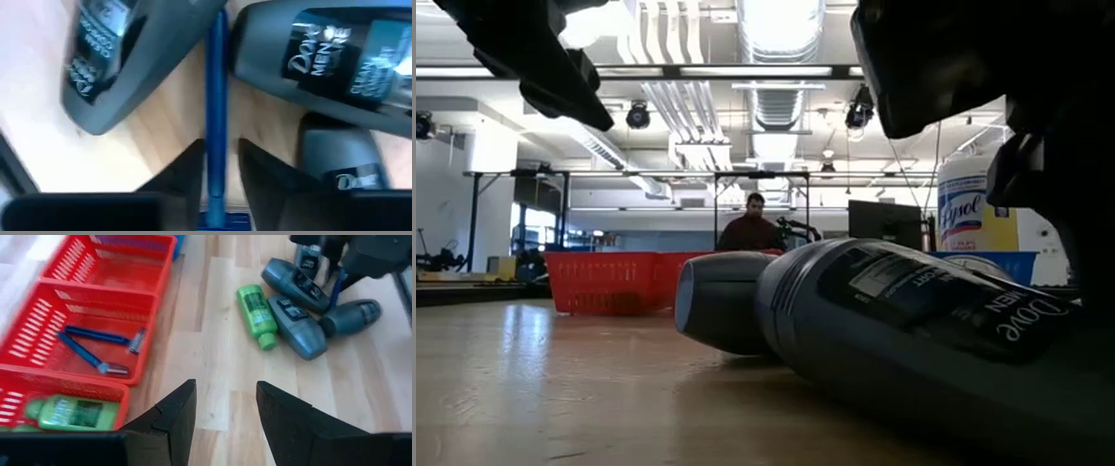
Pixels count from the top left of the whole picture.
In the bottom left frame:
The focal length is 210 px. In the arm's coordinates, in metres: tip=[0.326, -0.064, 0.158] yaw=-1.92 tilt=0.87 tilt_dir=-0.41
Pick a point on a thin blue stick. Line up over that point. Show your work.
Thin blue stick: at (334, 289)
Going straight down, the gripper lands at: (206, 435)
Offset right in the picture ≈ 0.186 m
Offset up in the picture ≈ 0.197 m
Picture right, in the arm's axes = (cos(yaw), sin(yaw)) = (cos(-1.92), sin(-1.92)) = (-0.342, -0.940)
Picture up, in the arm's axes = (-sin(yaw), cos(yaw)) = (0.940, -0.342)
Move = offset right × picture right + offset up × picture up = 0.186 × (-0.342, -0.940) + 0.197 × (0.940, -0.342) = (0.122, -0.242) m
Goal = tip + move = (0.326, -0.064) + (0.122, -0.242) = (0.448, -0.306) m
Length of the move = √(0.122² + (-0.242)²) = 0.271 m
Lined up already (within 0.02 m)? 0.271 ≥ 0.02, so no
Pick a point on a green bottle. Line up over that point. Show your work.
Green bottle: at (258, 314)
Going straight down, the gripper lands at: (206, 435)
Offset right in the picture ≈ 0.065 m
Offset up in the picture ≈ 0.146 m
Picture right, in the arm's axes = (cos(yaw), sin(yaw)) = (cos(-1.92), sin(-1.92)) = (-0.342, -0.940)
Picture up, in the arm's axes = (-sin(yaw), cos(yaw)) = (0.940, -0.342)
Move = offset right × picture right + offset up × picture up = 0.065 × (-0.342, -0.940) + 0.146 × (0.940, -0.342) = (0.115, -0.111) m
Goal = tip + move = (0.326, -0.064) + (0.115, -0.111) = (0.441, -0.175) m
Length of the move = √(0.115² + (-0.111)²) = 0.160 m
Lined up already (within 0.02 m)? 0.160 ≥ 0.02, so no
